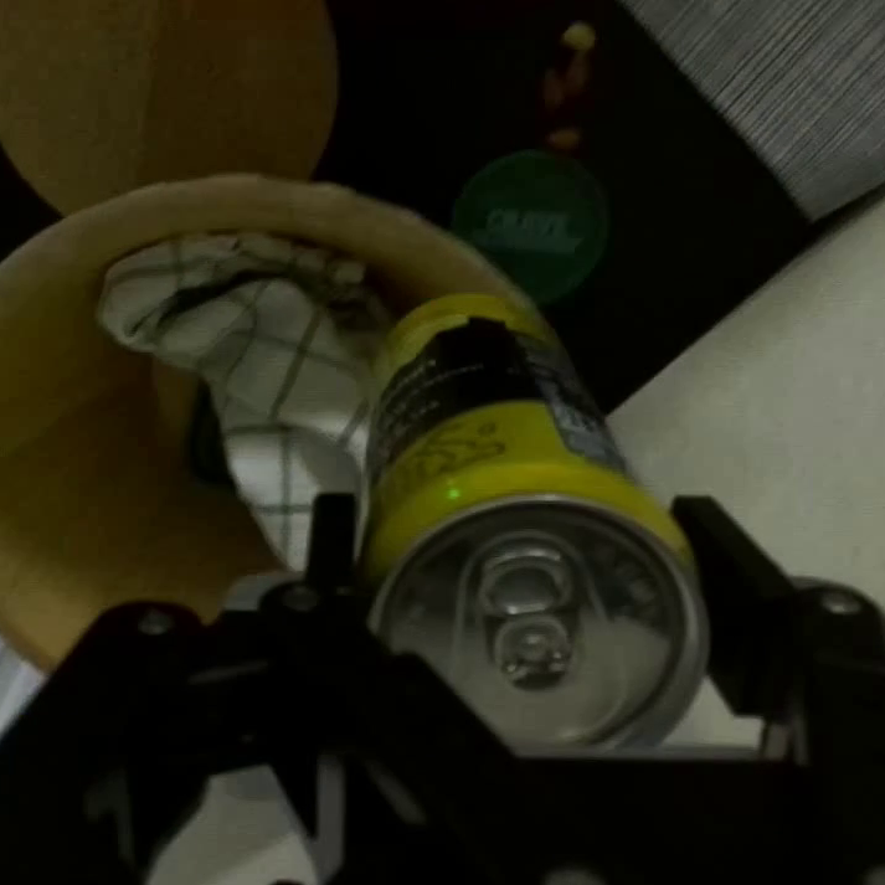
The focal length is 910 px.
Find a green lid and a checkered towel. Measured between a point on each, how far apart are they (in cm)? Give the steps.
Green lid: pixel (531, 202), depth ≈ 49.2 cm
Checkered towel: pixel (245, 305), depth ≈ 41.7 cm
Difference across the image ≈ 16.2 cm
Depth difference = 49.2 - 41.7 = 7.5 cm
Distance = √(difference across the image² + depth difference²) = √(16.2² + 7.5²) = 17.9 cm
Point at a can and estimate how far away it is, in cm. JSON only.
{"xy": [526, 550], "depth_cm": 14.1}
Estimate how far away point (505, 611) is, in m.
0.144
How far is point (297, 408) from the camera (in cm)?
40.4
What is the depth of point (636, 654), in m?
0.145
